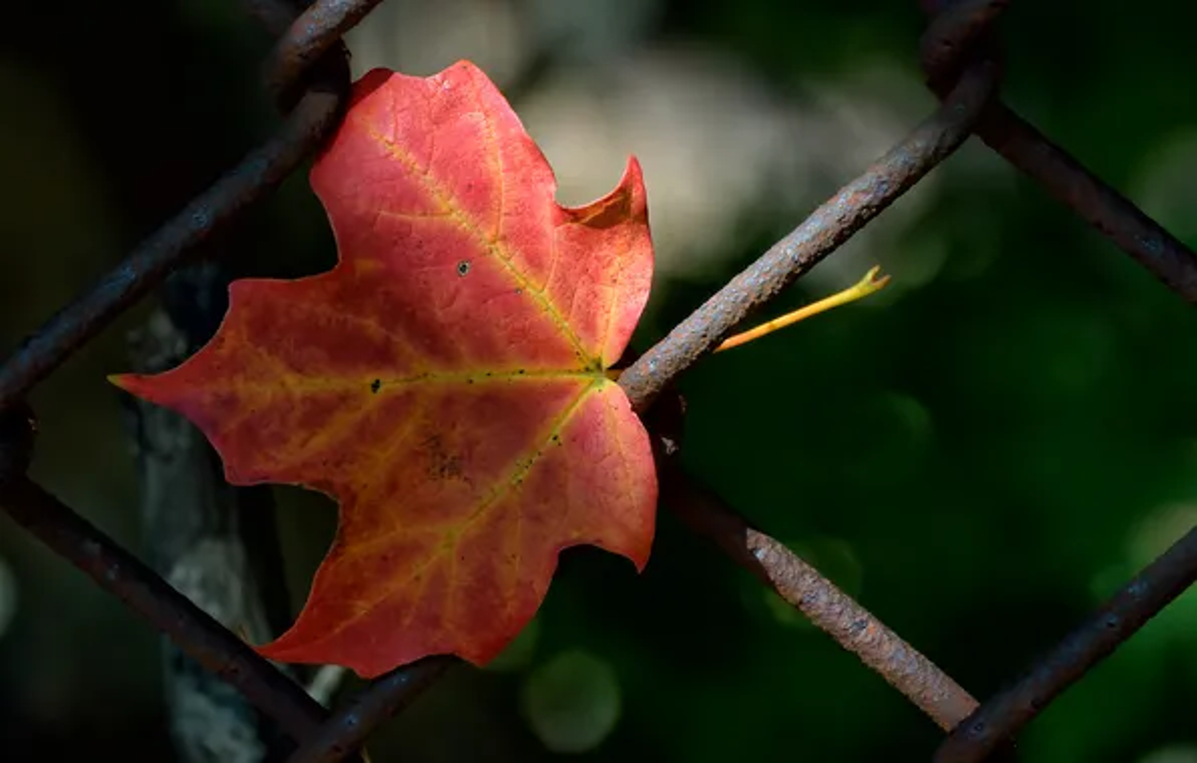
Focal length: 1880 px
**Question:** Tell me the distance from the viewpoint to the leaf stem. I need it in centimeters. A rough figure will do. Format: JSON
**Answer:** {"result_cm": 20}

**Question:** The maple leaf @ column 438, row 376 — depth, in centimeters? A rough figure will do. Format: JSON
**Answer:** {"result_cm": 20}

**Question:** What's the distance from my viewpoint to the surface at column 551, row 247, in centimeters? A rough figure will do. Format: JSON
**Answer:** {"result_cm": 20}

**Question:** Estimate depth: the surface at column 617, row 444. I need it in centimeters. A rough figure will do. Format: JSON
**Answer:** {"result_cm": 19}

